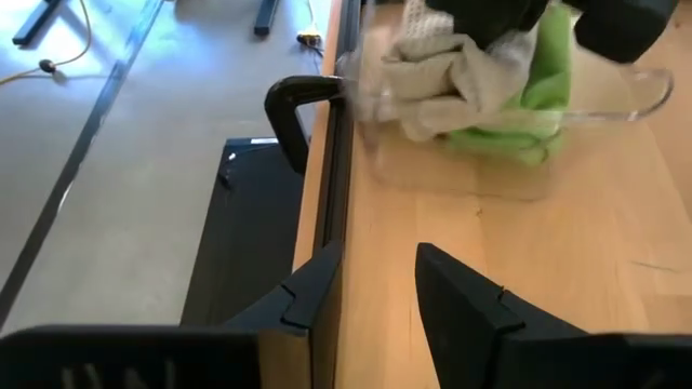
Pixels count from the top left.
Query: How far is the green towel at [524, 141] from my fingertips in inches?
Result: 7.7 in.
